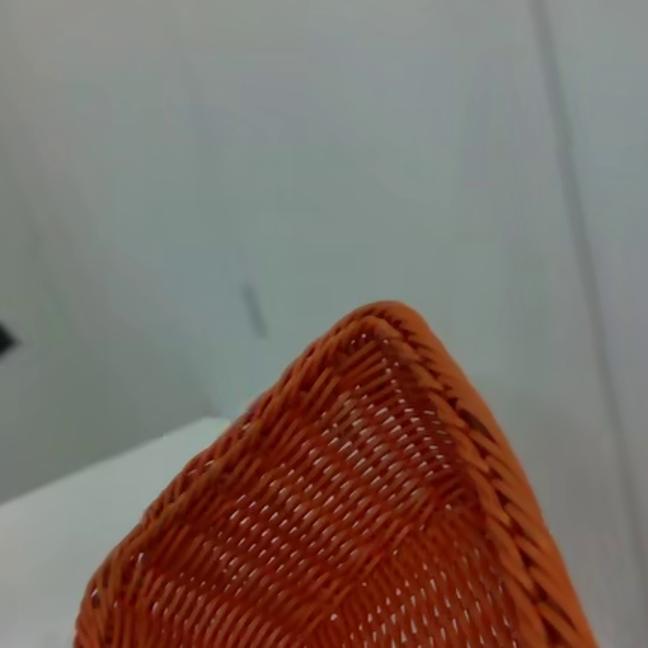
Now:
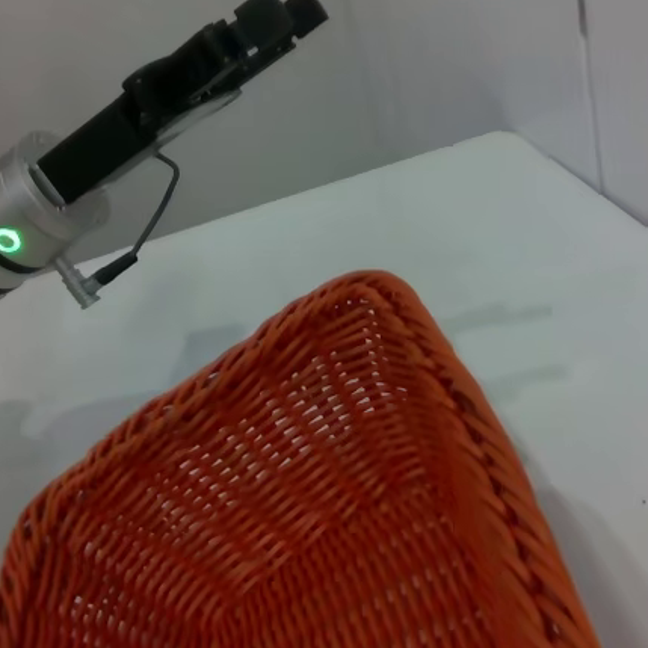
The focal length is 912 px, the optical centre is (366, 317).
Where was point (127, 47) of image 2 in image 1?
out of view
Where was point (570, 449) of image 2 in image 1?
out of view
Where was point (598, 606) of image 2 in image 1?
out of view
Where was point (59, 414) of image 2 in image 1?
out of view
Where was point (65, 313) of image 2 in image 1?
out of view
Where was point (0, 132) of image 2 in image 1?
out of view
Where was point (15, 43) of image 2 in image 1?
out of view
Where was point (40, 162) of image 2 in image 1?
out of view
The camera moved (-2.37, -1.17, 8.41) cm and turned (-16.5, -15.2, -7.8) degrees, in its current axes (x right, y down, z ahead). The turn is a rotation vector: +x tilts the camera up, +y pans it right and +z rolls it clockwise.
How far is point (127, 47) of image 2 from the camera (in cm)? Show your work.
Same point in image 1: out of view, so can't triangulate
Depth by eye ≈ 102.1 cm
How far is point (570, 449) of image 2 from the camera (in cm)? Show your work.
Same point in image 1: out of view, so can't triangulate
Depth by eye ≈ 45.7 cm
